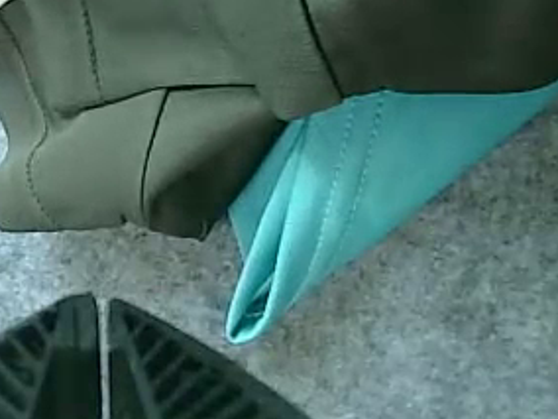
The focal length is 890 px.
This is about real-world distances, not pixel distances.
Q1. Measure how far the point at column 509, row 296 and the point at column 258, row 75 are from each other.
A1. The straight-line distance between the point at column 509, row 296 and the point at column 258, row 75 is 0.083 m.

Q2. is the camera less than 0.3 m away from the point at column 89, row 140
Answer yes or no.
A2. yes

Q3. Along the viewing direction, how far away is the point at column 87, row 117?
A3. The point at column 87, row 117 appears at a camera distance of 0.203 m.

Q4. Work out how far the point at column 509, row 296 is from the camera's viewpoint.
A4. The point at column 509, row 296 has a depth from the camera of 0.216 m.

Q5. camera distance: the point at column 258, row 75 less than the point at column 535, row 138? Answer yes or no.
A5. yes

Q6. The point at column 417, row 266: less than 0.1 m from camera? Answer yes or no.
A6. no

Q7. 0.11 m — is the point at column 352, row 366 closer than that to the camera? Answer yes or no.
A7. no

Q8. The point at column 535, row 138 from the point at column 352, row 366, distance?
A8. distance from the point at column 535, row 138 to the point at column 352, row 366 is roughly 0.068 m

